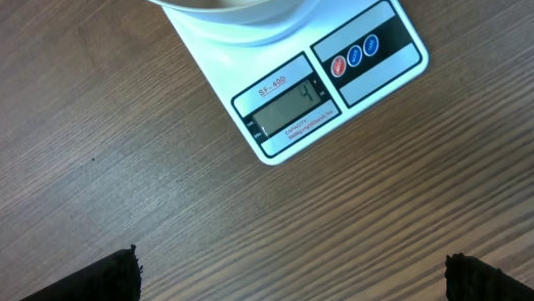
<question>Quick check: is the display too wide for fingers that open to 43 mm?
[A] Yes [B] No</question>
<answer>B</answer>
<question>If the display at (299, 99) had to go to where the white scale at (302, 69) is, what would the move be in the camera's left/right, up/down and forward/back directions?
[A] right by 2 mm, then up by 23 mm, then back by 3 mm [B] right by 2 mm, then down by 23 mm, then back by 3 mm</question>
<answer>A</answer>
